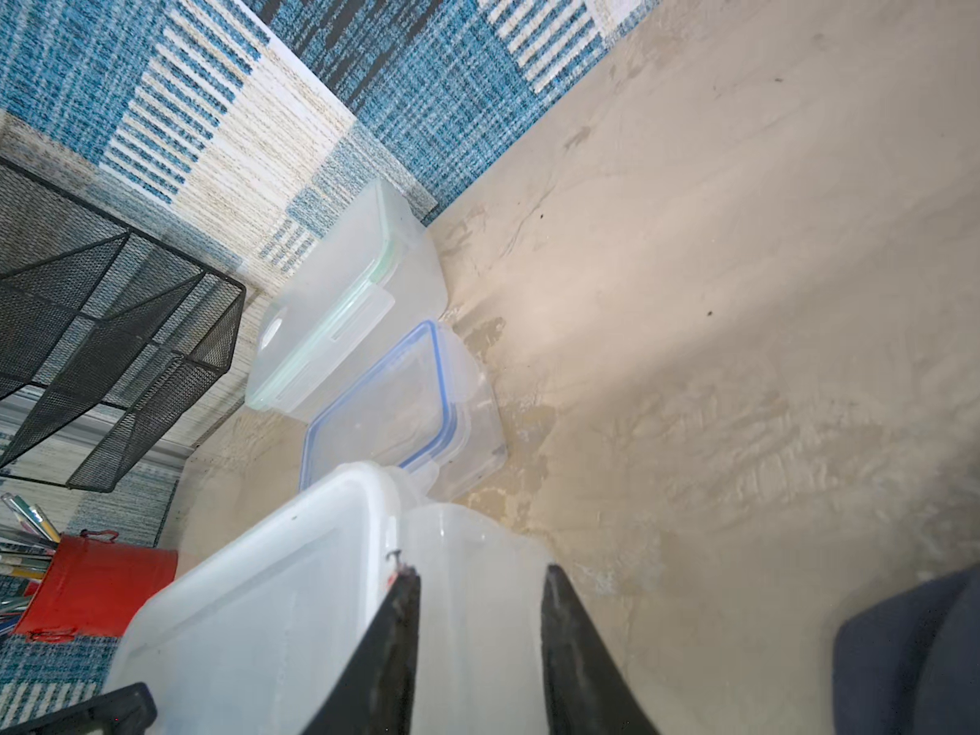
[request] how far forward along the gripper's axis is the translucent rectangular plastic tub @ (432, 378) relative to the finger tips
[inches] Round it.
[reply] About 5 in.
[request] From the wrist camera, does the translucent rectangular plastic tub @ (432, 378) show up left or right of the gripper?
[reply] Left.
